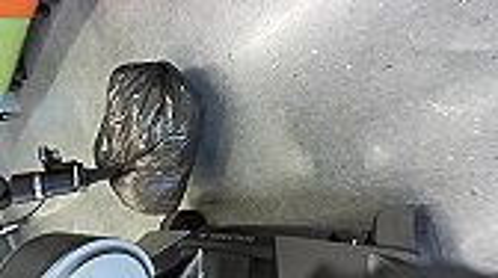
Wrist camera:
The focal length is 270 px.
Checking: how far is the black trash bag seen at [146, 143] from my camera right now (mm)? 569 mm, roughly.
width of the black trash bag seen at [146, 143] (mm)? Just about 209 mm.
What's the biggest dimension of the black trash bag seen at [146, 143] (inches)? around 13.1 in
